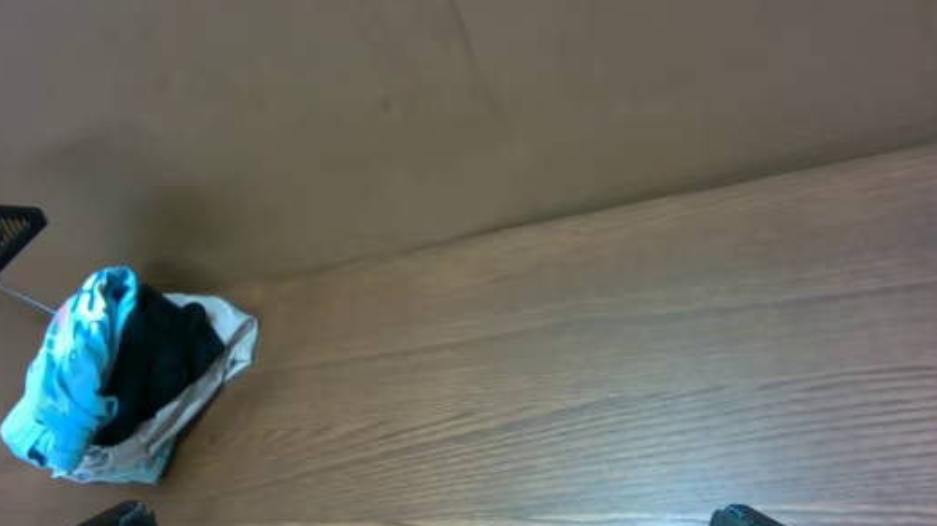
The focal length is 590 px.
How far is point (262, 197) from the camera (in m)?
0.73
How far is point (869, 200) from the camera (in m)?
0.61
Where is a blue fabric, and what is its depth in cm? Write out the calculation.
Pixel: (62, 411)
Endpoints: (37, 464), (128, 269)
Apparent size = sqrt((128 - 37)^2 + (464 - 269)^2) = 215 px
Physical size: about 26.1 cm
Depth = focal length * physical size / apparent size = 590 * 26.1 / 215 = 71.6 cm
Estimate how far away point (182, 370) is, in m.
0.75
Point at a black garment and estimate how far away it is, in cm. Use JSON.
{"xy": [170, 341], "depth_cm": 75.8}
